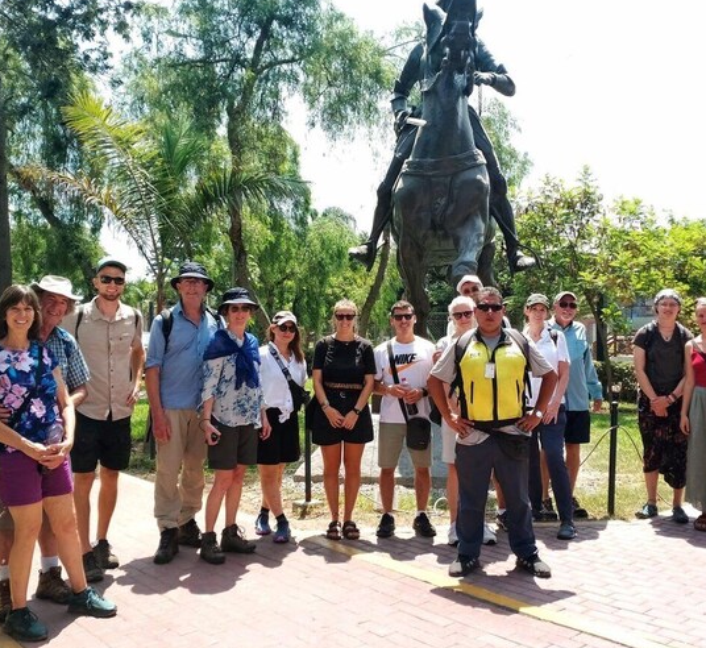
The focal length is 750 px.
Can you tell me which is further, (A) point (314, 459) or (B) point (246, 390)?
(A) point (314, 459)

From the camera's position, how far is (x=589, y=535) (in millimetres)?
6121

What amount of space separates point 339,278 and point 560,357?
2522cm

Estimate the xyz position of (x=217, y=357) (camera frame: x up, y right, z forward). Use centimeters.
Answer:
(-24, -95, 527)

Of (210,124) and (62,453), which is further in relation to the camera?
(210,124)

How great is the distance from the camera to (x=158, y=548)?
538 cm

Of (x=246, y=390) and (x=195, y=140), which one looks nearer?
(x=246, y=390)

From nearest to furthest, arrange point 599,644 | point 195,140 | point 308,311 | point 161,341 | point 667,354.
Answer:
point 599,644 < point 161,341 < point 667,354 < point 195,140 < point 308,311

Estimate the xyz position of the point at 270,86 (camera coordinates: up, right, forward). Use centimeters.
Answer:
(568, -197, 1784)

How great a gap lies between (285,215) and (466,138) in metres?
11.6

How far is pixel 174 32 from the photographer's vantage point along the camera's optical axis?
17.0 meters

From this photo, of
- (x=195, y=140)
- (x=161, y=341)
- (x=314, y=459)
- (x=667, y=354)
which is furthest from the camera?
(x=195, y=140)

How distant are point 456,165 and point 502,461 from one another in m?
4.28

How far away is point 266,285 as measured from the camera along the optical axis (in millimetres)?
28541

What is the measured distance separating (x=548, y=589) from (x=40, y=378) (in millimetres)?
3327

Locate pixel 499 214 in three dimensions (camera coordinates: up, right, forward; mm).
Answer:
(1407, 1876, 9662)

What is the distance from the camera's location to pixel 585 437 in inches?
260

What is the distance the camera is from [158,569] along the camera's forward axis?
519cm

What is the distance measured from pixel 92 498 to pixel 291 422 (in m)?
2.53

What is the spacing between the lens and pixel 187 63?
55.7 ft

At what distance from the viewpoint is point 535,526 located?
6392mm

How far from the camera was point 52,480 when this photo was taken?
4.14 m

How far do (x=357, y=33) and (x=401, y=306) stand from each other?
14.2m
